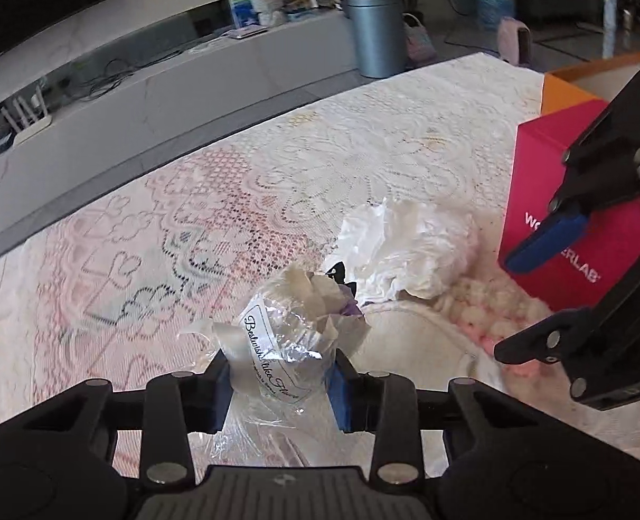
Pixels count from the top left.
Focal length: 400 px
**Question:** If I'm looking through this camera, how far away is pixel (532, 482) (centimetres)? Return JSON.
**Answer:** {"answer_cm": 5.3}

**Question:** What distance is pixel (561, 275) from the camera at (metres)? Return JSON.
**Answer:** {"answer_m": 0.223}

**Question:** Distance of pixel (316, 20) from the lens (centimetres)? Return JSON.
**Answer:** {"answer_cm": 152.5}

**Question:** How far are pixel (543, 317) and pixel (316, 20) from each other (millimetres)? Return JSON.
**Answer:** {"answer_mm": 1717}

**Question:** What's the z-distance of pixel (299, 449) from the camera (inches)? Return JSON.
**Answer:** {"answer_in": 8.0}

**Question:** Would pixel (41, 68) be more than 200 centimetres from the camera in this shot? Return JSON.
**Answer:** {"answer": false}

